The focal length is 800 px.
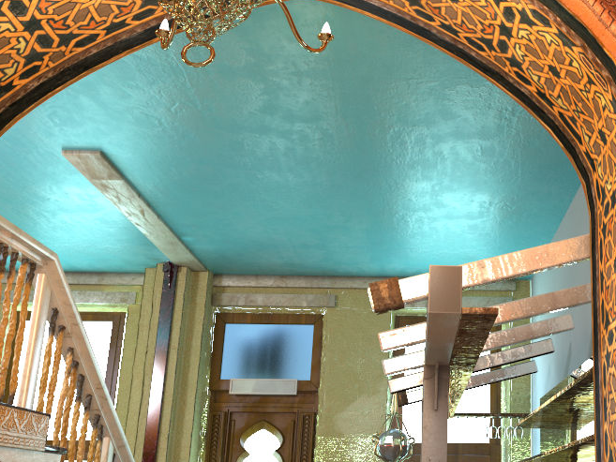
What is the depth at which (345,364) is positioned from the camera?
36.1 ft

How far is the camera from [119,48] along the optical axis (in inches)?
199

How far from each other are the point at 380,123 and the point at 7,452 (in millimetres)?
3635

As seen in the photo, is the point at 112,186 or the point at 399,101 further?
the point at 112,186

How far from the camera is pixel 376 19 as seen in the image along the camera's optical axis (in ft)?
16.4

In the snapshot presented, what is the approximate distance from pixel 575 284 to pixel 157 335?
5.61 meters

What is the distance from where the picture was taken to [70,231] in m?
10.1

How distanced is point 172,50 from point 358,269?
18.2ft

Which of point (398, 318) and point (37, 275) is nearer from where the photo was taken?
point (37, 275)

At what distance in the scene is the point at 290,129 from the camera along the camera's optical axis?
23.0 feet

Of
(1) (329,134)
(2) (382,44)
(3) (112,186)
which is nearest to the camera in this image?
(2) (382,44)

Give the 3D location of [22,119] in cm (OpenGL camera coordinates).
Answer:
(-233, 91, -726)

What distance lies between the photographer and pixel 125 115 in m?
7.03

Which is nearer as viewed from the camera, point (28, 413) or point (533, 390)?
point (28, 413)

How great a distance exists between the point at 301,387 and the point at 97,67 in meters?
6.85

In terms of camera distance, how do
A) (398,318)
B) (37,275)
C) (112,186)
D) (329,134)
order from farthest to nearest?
(398,318)
(112,186)
(329,134)
(37,275)

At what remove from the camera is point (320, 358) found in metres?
11.2

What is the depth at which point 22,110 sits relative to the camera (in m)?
5.03

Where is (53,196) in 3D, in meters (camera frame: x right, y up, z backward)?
(-2.60, 0.34, -8.99)

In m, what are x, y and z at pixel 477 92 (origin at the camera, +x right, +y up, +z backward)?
(1.29, 1.07, -6.12)

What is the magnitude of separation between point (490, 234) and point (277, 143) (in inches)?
126

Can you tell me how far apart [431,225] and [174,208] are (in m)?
2.82

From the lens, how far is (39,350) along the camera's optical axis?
19.9ft
